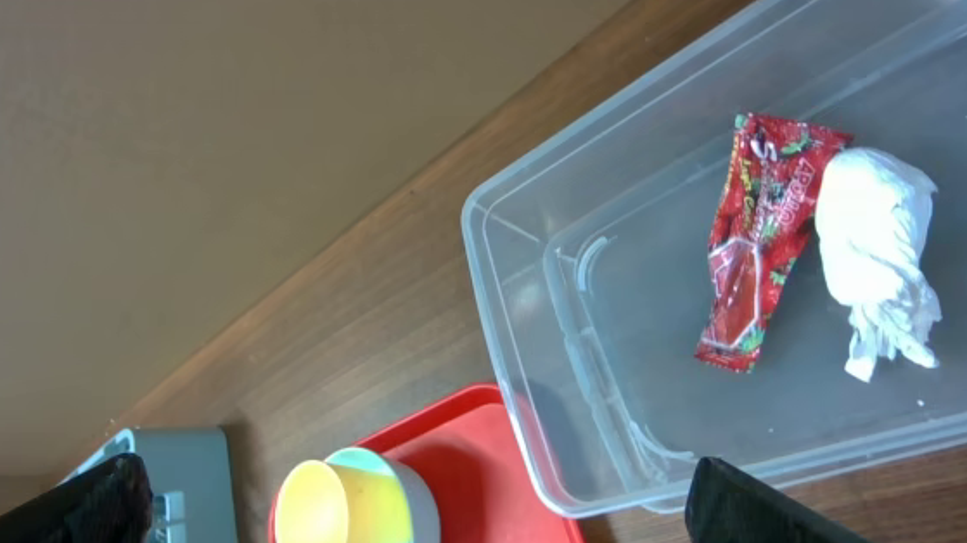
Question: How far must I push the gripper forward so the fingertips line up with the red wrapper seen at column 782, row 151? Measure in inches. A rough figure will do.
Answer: 9

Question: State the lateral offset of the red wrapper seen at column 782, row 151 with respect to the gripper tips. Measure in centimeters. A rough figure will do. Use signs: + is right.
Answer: 19

